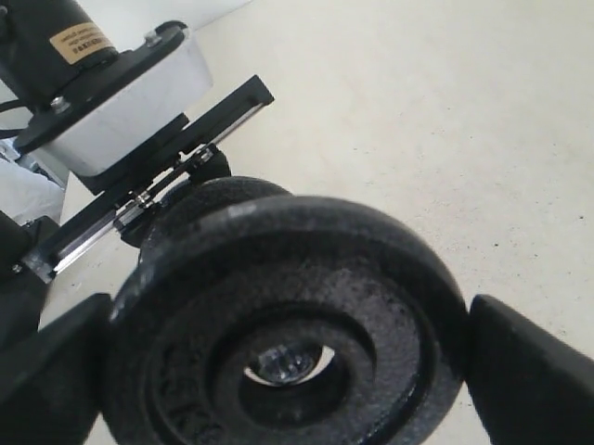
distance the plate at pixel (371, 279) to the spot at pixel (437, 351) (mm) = 26
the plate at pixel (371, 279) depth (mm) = 107
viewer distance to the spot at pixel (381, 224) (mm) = 106
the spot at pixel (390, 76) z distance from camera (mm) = 516
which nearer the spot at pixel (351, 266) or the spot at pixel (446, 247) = spot at pixel (351, 266)
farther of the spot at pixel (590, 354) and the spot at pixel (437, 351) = spot at pixel (590, 354)
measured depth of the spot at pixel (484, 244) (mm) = 332
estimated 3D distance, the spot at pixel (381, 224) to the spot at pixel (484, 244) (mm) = 256
